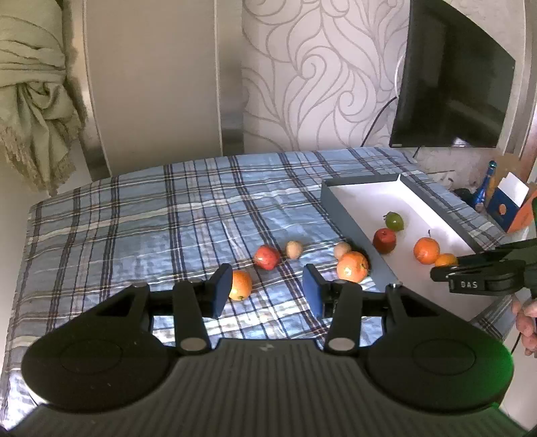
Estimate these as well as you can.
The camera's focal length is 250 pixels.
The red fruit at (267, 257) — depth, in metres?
Somewhere near 0.290 m.
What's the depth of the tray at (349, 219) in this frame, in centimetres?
The tray at (349, 219) sits about 32.7 cm away.
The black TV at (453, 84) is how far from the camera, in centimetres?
That's 61.4 cm.
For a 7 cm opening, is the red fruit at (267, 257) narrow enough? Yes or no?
Yes.
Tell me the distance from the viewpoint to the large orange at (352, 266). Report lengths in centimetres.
Somewhere near 27.2 cm.
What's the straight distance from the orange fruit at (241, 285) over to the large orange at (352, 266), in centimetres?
Roughly 12.7 cm.
